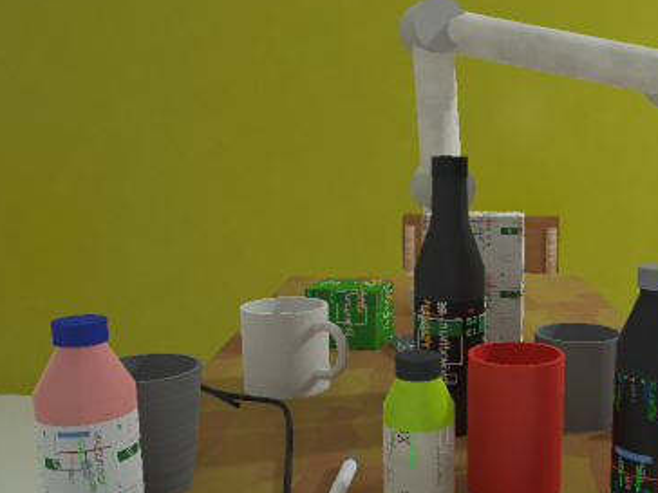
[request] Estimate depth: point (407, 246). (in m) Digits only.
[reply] 2.171
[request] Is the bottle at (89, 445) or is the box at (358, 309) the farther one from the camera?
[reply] box
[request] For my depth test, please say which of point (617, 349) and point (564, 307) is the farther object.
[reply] point (564, 307)
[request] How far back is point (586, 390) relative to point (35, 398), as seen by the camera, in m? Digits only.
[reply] 0.144
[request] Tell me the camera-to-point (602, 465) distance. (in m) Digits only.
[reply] 0.584
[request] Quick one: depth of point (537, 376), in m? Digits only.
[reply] 0.514
